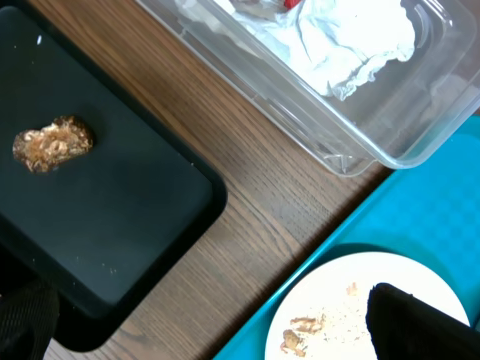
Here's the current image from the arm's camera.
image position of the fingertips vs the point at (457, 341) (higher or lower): Higher.
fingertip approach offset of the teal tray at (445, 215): 19 centimeters.
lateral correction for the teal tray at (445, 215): Right.
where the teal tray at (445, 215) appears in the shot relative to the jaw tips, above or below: Above.
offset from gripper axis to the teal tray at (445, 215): Right: 22 centimeters; down: 9 centimeters.
